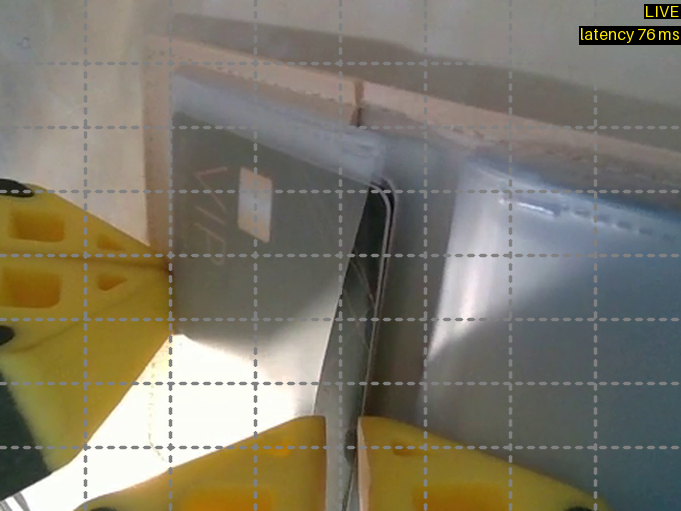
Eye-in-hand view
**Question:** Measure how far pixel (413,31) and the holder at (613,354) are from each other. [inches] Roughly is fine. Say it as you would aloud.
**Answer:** two inches

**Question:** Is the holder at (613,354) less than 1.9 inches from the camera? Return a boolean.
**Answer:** false

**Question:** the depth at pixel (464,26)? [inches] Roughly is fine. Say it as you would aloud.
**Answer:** three inches

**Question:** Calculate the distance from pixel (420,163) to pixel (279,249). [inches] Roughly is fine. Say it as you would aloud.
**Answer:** one inch

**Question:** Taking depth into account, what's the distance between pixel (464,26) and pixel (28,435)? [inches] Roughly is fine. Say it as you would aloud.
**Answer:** four inches

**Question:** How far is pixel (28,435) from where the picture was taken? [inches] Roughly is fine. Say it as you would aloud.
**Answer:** four inches

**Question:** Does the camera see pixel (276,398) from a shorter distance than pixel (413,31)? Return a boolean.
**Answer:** false

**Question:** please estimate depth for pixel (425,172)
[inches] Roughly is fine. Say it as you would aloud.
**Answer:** three inches

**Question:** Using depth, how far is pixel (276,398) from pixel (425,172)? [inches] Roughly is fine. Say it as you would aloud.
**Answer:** two inches

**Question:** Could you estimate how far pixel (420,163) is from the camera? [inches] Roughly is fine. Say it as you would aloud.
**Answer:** three inches

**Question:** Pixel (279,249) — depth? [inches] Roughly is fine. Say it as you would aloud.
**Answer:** four inches

